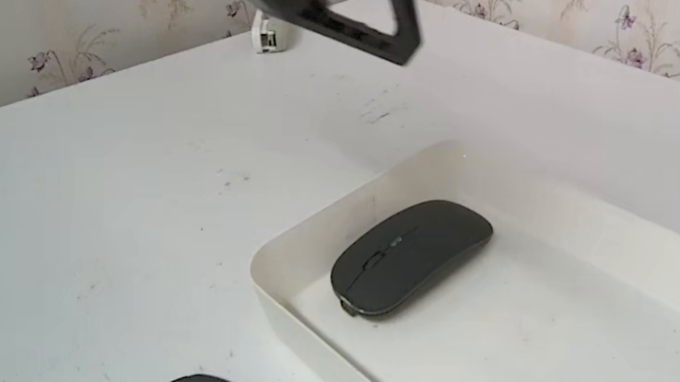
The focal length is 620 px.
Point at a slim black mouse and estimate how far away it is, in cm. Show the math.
Location: (406, 254)
Edge pixels: (338, 299), (472, 210)
Size in the image = sqrt((472 - 338)^2 + (299 - 210)^2) = 161 px
Real size: about 10.5 cm
Depth = focal length * real size / size in the image = 620 * 10.5 / 161 = 40.4 cm
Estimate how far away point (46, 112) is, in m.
0.612
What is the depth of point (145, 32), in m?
0.763
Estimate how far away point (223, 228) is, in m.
0.444
